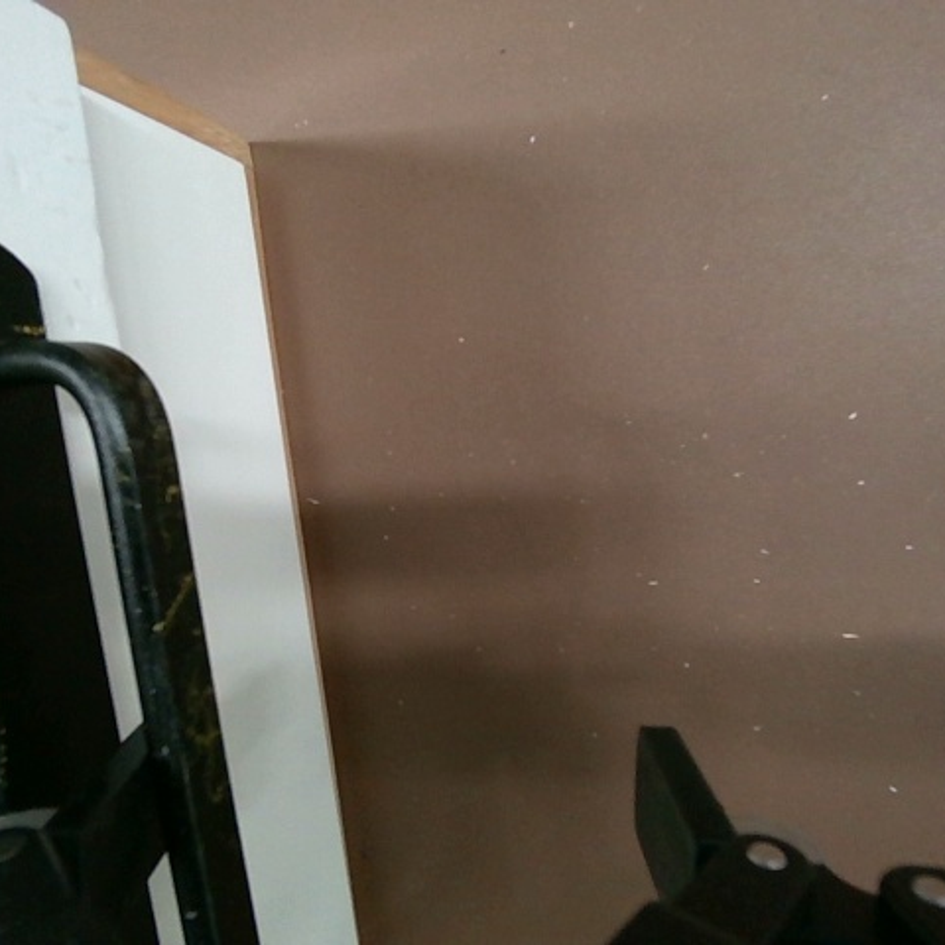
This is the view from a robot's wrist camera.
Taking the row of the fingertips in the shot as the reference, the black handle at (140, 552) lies above it.
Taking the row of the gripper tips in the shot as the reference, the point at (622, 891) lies below it.
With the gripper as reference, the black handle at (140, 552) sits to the left.
